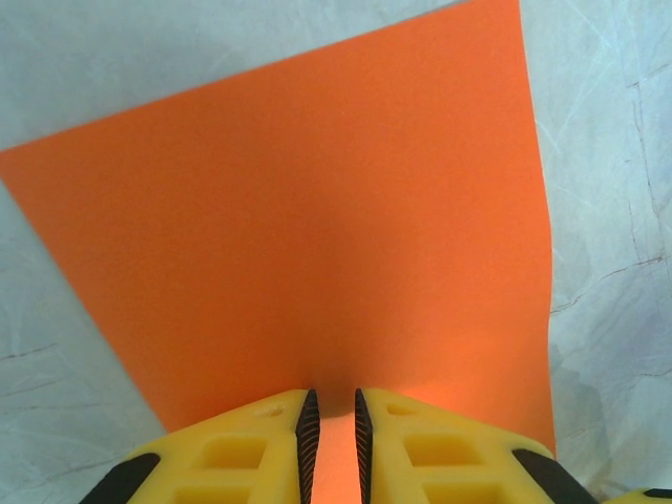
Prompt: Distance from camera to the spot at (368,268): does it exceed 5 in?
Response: Nope

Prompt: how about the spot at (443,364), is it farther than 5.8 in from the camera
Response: Nope

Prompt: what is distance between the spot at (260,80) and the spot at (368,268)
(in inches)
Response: ~1.7 in

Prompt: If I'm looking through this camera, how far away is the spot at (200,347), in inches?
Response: ~3.1 in

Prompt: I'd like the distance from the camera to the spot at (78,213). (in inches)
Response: ~2.5 in

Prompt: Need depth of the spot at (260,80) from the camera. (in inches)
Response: ~2.7 in

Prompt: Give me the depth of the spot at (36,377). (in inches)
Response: ~2.7 in

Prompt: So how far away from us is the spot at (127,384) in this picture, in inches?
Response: ~3.0 in

